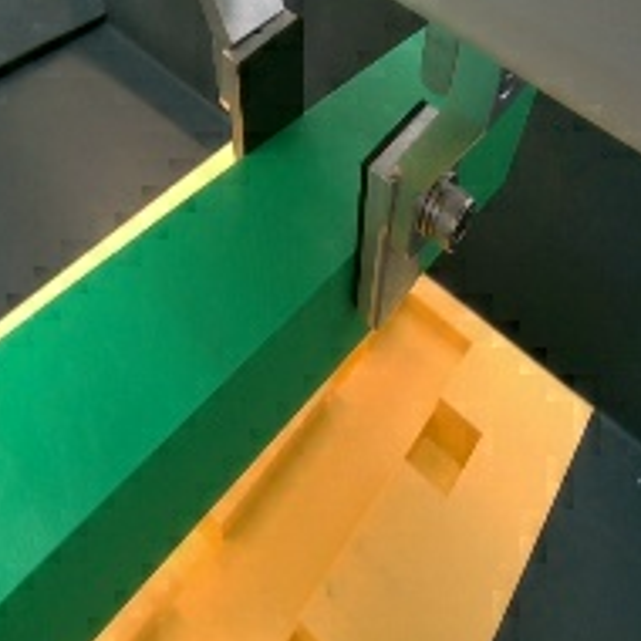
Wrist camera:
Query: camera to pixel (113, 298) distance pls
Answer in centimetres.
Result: Its depth is about 10.7 cm.
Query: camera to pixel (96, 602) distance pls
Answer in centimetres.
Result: Its depth is about 9.8 cm.
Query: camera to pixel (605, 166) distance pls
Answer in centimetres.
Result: Its depth is about 27.7 cm.
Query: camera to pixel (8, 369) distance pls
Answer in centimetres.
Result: Its depth is about 9.6 cm.
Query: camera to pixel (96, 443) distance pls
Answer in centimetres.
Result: Its depth is about 9.1 cm.
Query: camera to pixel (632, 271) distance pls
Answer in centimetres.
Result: Its depth is about 28.6 cm.
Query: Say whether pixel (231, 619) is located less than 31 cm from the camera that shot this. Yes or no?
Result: Yes.
